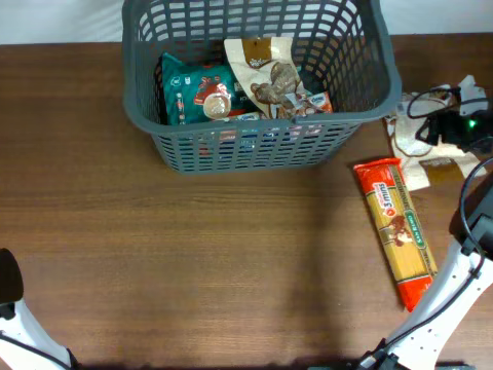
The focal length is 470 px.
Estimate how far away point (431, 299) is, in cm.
65.4
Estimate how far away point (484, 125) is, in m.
0.826
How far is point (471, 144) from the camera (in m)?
0.888
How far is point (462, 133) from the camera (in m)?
0.876
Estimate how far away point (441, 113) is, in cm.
90.3
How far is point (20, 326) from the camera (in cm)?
56.2
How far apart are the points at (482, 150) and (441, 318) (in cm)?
41.8
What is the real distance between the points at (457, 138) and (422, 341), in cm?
41.8
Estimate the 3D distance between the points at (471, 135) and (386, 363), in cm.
45.5
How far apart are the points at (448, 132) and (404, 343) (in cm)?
42.5
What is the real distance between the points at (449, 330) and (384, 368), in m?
0.105
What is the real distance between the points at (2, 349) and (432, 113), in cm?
83.9
